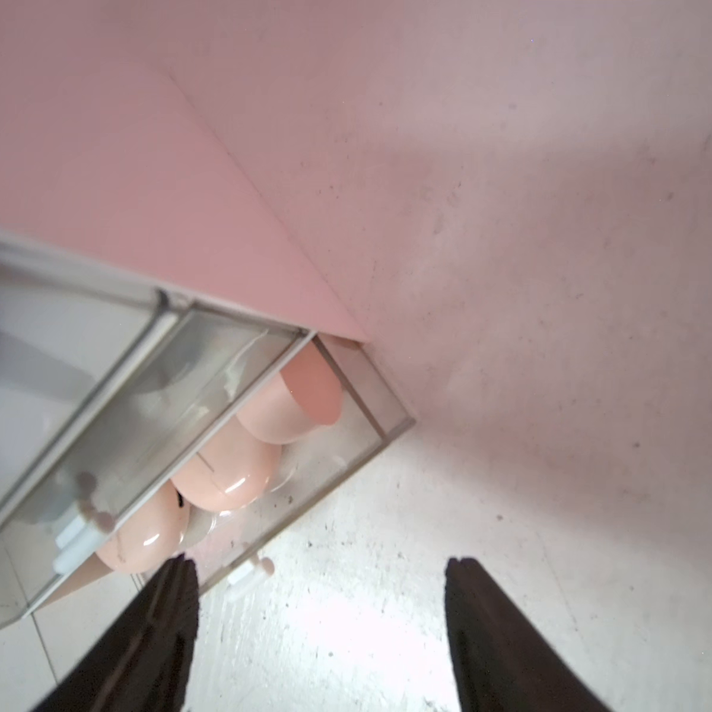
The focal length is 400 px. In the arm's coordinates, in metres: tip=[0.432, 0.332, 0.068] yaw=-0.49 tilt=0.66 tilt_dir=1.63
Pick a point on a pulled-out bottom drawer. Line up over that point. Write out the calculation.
Pulled-out bottom drawer: at (336, 482)
Going straight down, the gripper lands at: (389, 518)
Gap right in the picture ≈ -0.020 m
Gap up in the picture ≈ 0.011 m
Picture right, in the arm's axes = (cos(yaw), sin(yaw)) = (cos(-0.49), sin(-0.49)) = (0.882, -0.471)
Picture up, in the arm's axes = (-sin(yaw), cos(yaw)) = (0.471, 0.882)
Move = gap right × picture right + gap up × picture up = -0.020 × (0.882, -0.471) + 0.011 × (0.471, 0.882) = (-0.012, 0.019) m
New position = tip + move = (0.432, 0.332) + (-0.012, 0.019) = (0.420, 0.351) m
Length of the move = √((-0.012)² + 0.019²) = 0.022 m
Lined up before the move (within 0.02 m)? 0.022 ≥ 0.02, so no
